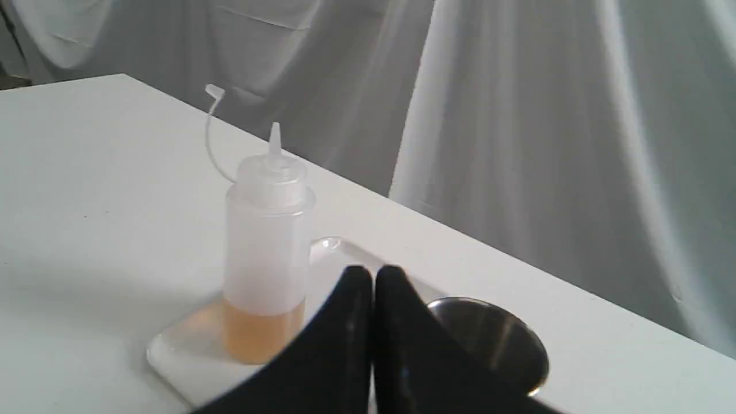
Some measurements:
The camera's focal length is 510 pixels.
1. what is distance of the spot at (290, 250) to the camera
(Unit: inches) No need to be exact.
Approximately 16 in.
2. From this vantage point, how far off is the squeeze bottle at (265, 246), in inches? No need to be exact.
Approximately 15 in.
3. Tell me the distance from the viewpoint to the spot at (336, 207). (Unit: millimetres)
Approximately 675 mm.
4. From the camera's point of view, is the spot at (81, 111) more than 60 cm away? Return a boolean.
True
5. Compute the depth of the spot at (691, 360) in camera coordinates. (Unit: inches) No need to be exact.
Approximately 21 in.
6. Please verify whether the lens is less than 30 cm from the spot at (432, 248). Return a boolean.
False
